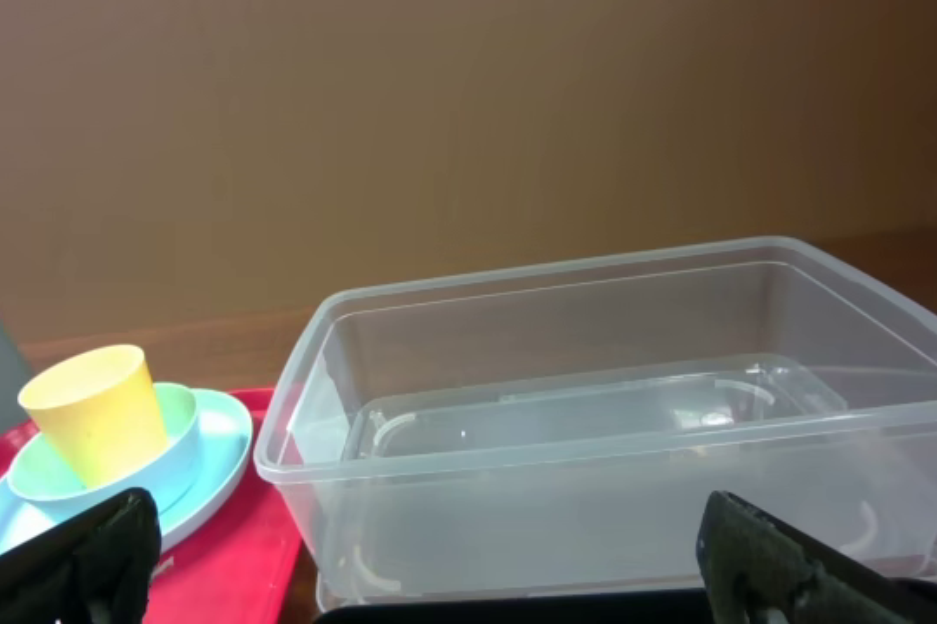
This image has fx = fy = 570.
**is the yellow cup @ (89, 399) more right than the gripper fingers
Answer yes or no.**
no

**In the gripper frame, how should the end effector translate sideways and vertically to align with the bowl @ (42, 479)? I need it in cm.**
24.6cm left, 17.3cm down

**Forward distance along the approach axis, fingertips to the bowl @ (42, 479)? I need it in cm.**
20.3cm

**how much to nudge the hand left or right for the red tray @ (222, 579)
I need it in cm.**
11.5cm left

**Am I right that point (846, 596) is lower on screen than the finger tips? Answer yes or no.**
yes

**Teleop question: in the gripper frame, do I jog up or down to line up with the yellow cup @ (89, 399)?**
down

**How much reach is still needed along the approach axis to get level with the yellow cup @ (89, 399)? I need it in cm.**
20.8cm

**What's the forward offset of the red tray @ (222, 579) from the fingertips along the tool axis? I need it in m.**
0.148m

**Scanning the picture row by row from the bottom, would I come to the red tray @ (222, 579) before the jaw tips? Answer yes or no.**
yes

